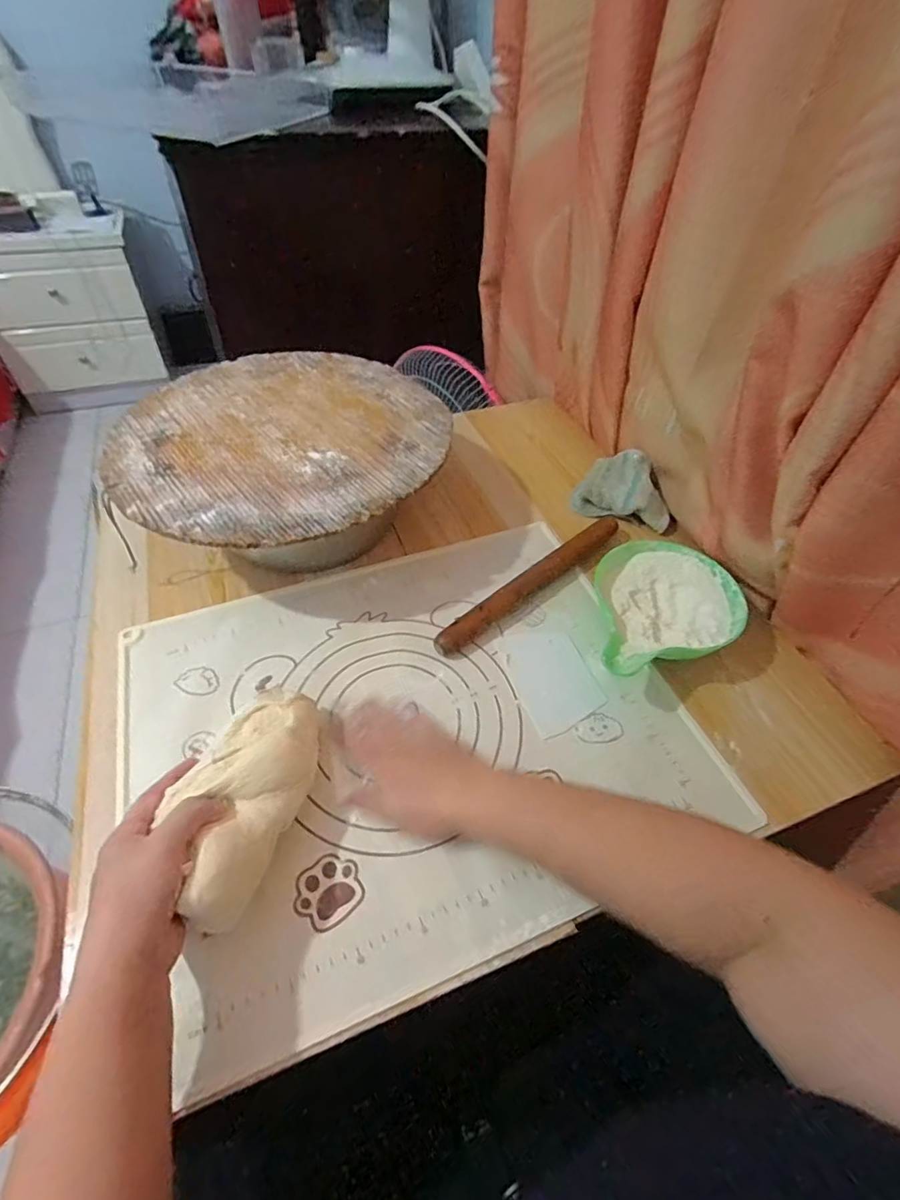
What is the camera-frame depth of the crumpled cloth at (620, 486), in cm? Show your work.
Edge pixels: (570, 504), (666, 504)
True span parallel to the image plane: about 12.6 cm
Apparent span = 666 - 570 = 96 px
Focal length: about 520 px
Depth = focal length * true span / apparent span = 520 * 12.6 / 96 = 68.2 cm
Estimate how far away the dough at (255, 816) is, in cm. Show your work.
Edge pixels: (303, 695), (183, 919)
True span parallel to the image plane: about 19.2 cm
Apparent span = sqrt((303 - 183)^2 + (919 - 695)^2) = 254 px
Depth = focal length * true span / apparent span = 520 * 19.2 / 254 = 39.3 cm
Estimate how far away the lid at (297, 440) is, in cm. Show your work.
Edge pixels: (100, 466), (451, 433)
True span parallel to the image plane: about 38.9 cm
Apparent span = sqrt((451 - 100)^2 + (466 - 433)^2) = 353 px
Depth = focal length * true span / apparent span = 520 * 38.9 / 353 = 57.3 cm
